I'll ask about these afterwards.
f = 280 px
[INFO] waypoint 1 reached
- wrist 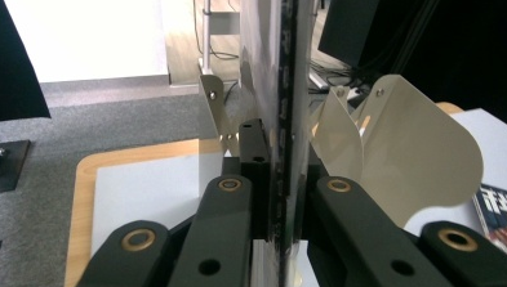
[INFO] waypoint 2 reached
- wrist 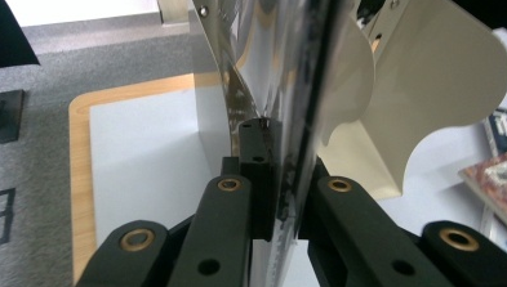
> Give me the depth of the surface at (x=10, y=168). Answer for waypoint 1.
roughly 111.1 centimetres
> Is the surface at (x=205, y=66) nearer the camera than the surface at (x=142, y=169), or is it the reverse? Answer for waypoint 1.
the surface at (x=142, y=169)
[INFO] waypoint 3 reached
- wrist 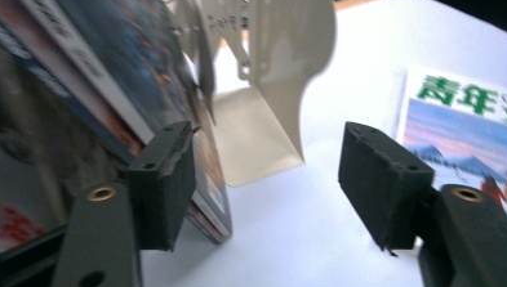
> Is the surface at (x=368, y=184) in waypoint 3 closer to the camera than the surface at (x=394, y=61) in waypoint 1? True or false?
true
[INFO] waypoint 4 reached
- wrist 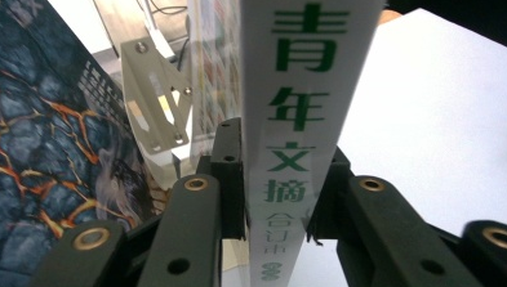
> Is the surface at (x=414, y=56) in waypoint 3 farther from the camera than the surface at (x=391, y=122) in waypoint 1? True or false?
true
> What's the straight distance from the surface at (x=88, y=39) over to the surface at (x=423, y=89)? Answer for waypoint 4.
roughly 161.7 centimetres
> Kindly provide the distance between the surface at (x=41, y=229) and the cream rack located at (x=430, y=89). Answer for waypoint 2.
roughly 108.0 centimetres
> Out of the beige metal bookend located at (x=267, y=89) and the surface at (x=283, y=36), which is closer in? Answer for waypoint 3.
the surface at (x=283, y=36)
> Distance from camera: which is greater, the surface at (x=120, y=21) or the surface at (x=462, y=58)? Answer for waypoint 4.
the surface at (x=120, y=21)
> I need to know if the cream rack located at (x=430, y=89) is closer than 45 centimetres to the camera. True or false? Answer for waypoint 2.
true
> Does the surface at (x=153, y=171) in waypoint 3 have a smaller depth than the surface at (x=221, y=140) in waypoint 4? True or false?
true
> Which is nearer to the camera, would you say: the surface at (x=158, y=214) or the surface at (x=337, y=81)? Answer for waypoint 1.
the surface at (x=158, y=214)
